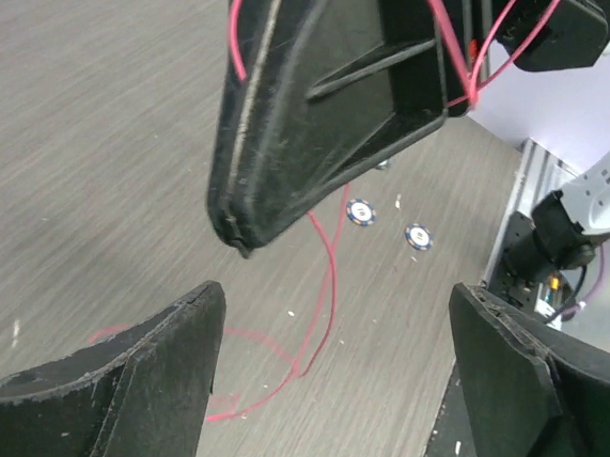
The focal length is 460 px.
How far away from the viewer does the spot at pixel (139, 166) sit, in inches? 20.9 in, roughly.
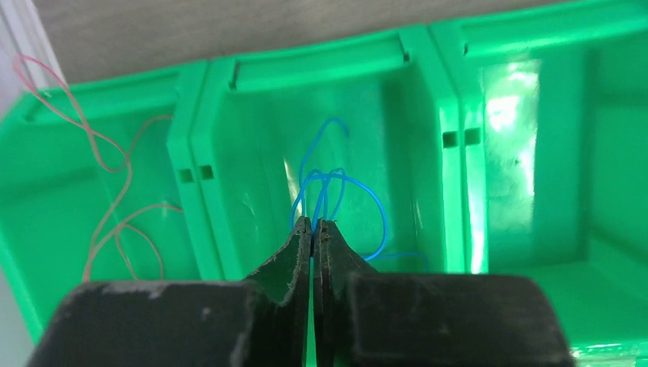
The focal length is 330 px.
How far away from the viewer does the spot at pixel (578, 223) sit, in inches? 9.0 in, roughly.
